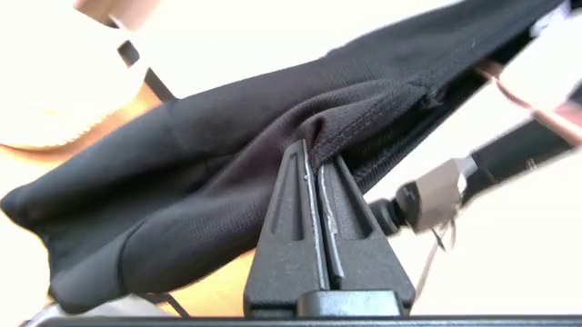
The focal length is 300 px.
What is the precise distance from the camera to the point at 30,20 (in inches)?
33.71

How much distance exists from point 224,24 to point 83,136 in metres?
0.686

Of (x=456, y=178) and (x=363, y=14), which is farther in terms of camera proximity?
(x=363, y=14)

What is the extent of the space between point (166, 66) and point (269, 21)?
505mm

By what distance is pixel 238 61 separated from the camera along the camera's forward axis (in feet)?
4.214

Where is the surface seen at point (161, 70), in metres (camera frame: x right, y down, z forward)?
(-0.577, -0.428, 1.330)

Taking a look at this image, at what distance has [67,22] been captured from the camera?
0.918 metres

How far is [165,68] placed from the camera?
132.3 cm

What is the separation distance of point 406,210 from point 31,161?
1.123m

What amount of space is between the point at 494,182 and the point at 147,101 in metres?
1.362

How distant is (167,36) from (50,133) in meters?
0.608

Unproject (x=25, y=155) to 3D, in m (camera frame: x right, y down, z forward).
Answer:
(-0.843, -0.027, 0.929)

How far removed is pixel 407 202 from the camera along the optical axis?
0.553 m

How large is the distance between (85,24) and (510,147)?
1.179 m

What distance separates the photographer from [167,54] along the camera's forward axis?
4.179 ft

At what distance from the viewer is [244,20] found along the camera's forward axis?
1191mm

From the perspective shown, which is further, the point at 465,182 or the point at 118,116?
the point at 118,116

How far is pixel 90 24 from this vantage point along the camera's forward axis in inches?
36.55

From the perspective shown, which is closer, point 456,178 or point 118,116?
point 456,178

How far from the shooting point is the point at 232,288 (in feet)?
4.528

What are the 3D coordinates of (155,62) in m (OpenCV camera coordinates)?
(-0.591, -0.457, 1.305)
